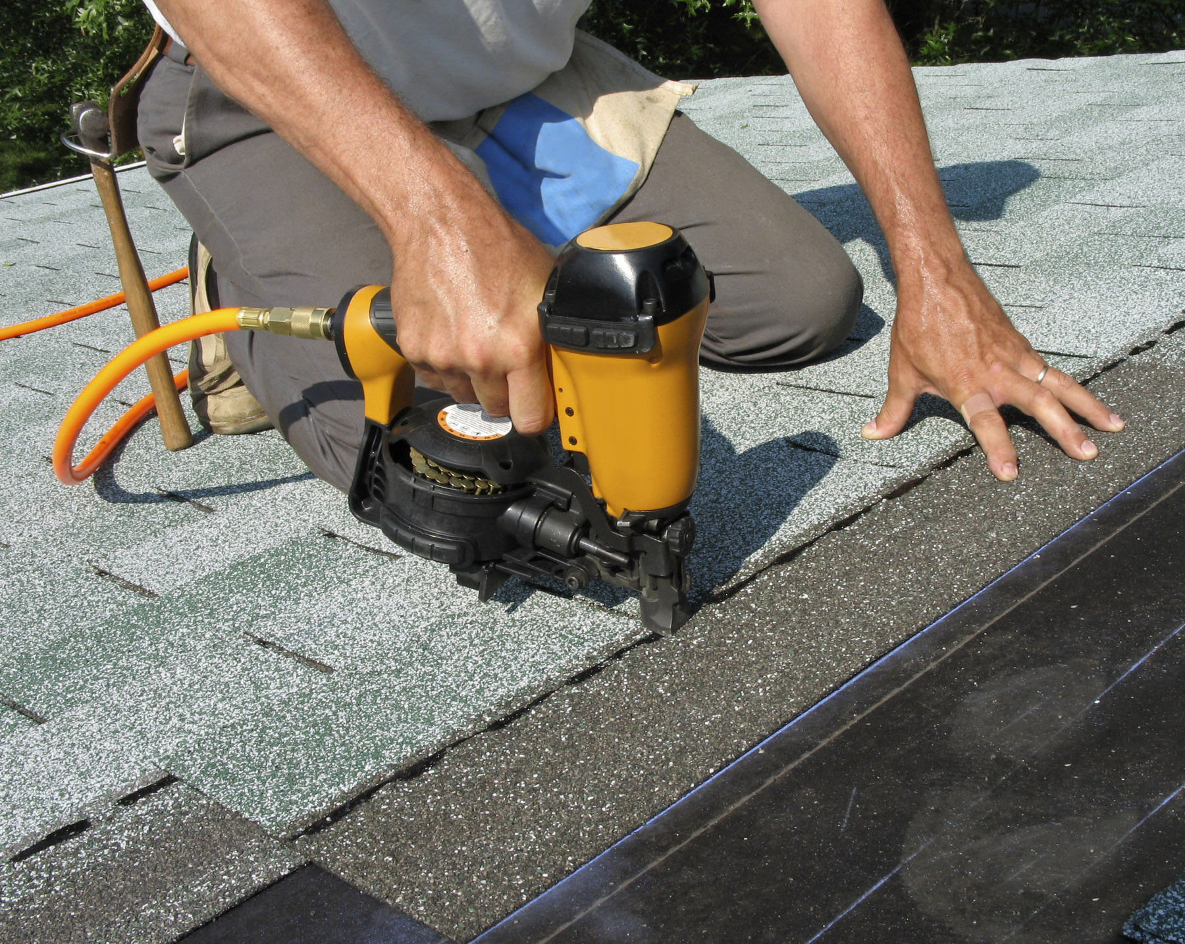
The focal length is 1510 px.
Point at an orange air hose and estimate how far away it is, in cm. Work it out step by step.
Pixel: (110, 384)
Edge pixels: (53, 471), (219, 308)
Size in pixels = √((219 − 53)² + (471 − 308)²) = 233 px
Physical size ≈ 18.8 cm
Distance = focal length × physical size / size in pixels = 1510 × 18.8 / 233 = 121.8 cm
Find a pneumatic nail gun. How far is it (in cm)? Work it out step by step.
Pixel: (598, 411)
Edge pixels: (349, 507), (698, 372)
Size in pixels = √((698 − 349)² + (507 − 372)²) = 374 px
Physical size ≈ 25.3 cm
Distance = focal length × physical size / size in pixels = 1510 × 25.3 / 374 = 102.1 cm
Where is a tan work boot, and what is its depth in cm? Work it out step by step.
Pixel: (216, 364)
Edge pixels: (189, 245), (232, 435)
Size in pixels = √((232 − 189)² + (435 − 245)²) = 195 px
Physical size ≈ 17.8 cm
Distance = focal length × physical size / size in pixels = 1510 × 17.8 / 195 = 137.8 cm
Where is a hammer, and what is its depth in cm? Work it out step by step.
Pixel: (128, 265)
Edge pixels: (81, 102), (180, 448)
Size in pixels = √((180 − 81)² + (448 − 102)²) = 360 px
Physical size ≈ 31.3 cm
Distance = focal length × physical size / size in pixels = 1510 × 31.3 / 360 = 131.3 cm
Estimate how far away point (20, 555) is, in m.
1.227
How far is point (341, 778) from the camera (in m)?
0.971
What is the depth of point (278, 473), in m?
1.315
